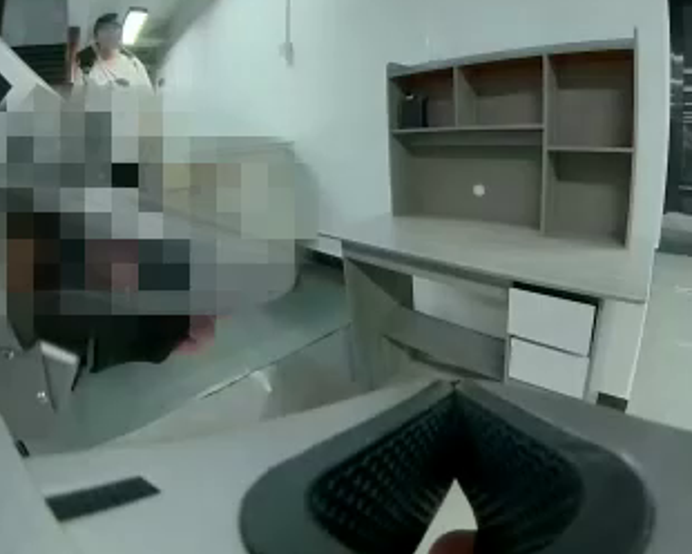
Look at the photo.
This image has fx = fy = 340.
(1) Give a pixel on any drawers, and its distance along the optical axis in meters.
Solution: (541,320), 0.664 meters
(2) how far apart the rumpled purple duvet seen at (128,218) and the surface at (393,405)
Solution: Rumpled purple duvet not visible.
